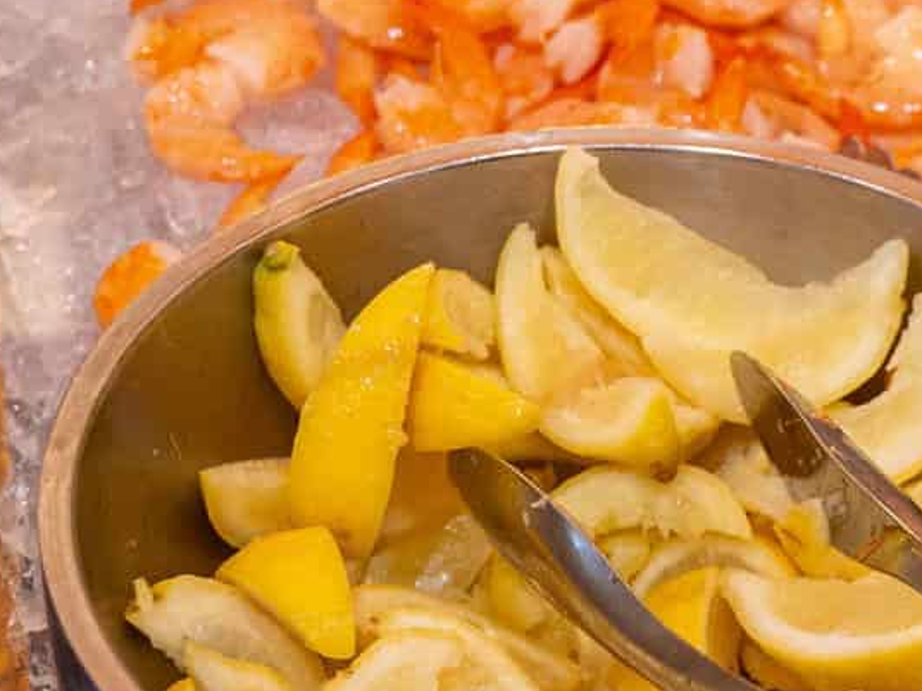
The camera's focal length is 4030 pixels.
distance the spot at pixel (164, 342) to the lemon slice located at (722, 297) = 4.6 inches.
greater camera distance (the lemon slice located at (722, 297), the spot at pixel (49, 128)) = The spot at pixel (49, 128).
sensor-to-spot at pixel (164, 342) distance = 33.0 inches.
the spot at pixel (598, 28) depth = 39.6 inches.
